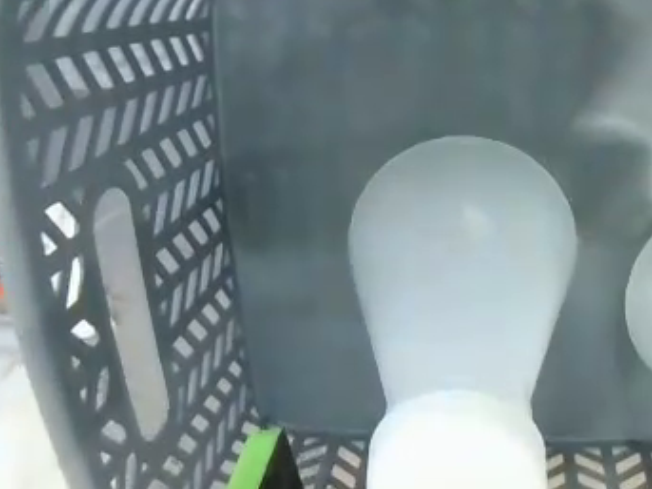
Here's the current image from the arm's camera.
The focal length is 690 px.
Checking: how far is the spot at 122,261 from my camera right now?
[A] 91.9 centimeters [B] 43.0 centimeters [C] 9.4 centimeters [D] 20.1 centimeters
D
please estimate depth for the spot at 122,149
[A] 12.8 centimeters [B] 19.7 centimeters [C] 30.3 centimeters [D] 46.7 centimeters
B
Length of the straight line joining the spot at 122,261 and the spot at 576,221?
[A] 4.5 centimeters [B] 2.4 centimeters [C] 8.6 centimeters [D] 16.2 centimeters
D
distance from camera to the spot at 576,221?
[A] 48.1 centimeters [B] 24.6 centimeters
B
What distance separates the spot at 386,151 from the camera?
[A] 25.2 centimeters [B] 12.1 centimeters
A
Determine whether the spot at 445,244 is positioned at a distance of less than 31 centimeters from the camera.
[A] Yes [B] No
A
